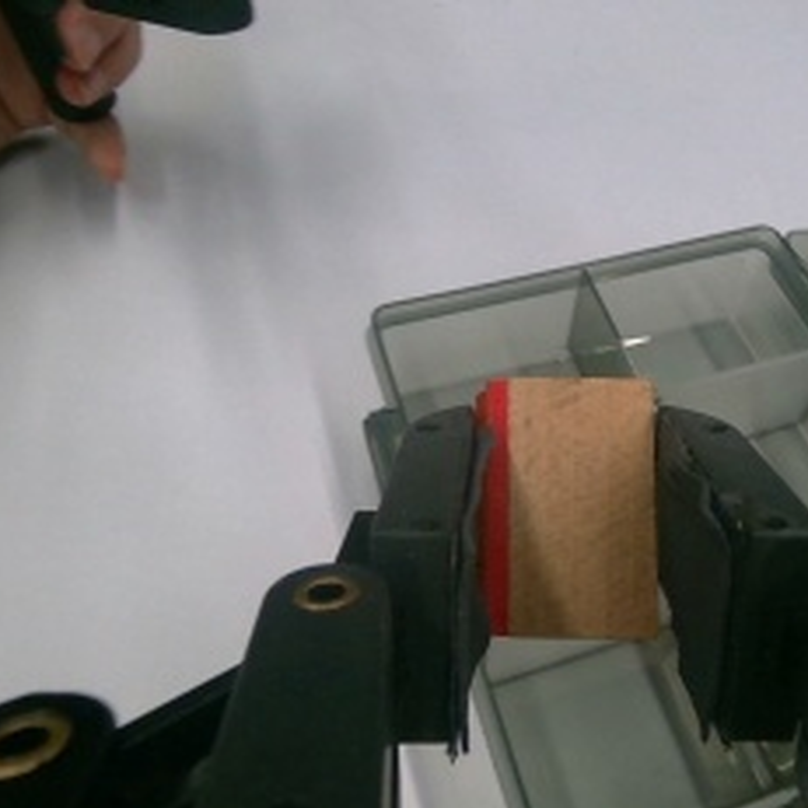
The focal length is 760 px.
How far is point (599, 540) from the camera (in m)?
0.091
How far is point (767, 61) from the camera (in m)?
0.359
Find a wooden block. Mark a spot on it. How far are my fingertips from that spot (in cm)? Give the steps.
Where the fingertips would meet: pixel (562, 464), depth ≈ 11.2 cm
Wooden block: pixel (568, 540), depth ≈ 9.0 cm
Ahead = object depth - fingertip depth = 9.0 - 11.2 = -2.2 cm
Right of the fingertips ≈ -0.1 cm
Down from the fingertips ≈ 0.8 cm
Distance = sqrt(ahead^2 + right^2 + down^2) = sqrt((-2.2)^2 + (-0.1)^2 + 0.8^2) = 2.3 cm
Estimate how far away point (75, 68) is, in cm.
23.9
